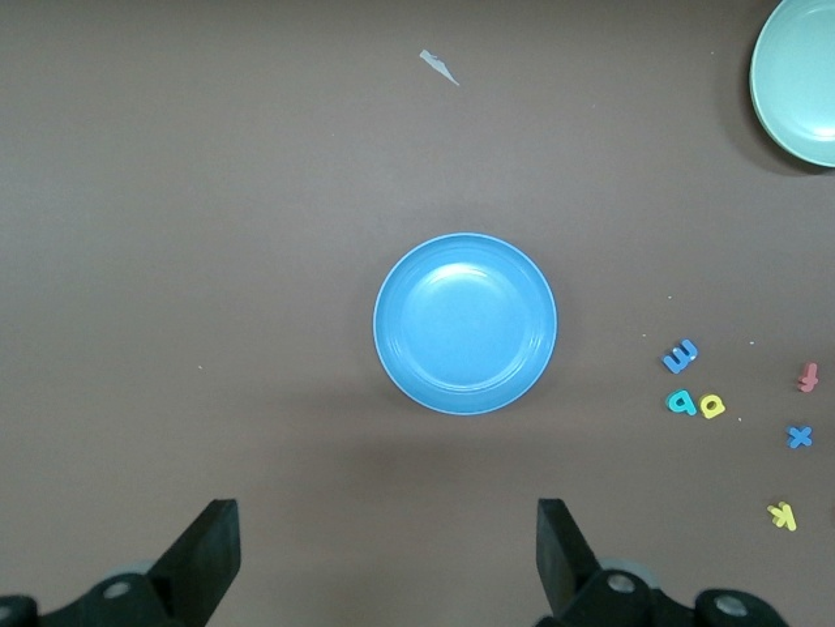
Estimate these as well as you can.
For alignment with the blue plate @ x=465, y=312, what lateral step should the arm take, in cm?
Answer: Should be 5.8 centimeters to the right.
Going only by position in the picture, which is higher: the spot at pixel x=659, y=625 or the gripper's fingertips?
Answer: The gripper's fingertips are higher in the picture.
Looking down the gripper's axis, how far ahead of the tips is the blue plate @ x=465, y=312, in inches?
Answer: That'd be 15.8 inches.
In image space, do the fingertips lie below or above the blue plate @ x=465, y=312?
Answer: In the 2D image, the fingertips are below the blue plate @ x=465, y=312.
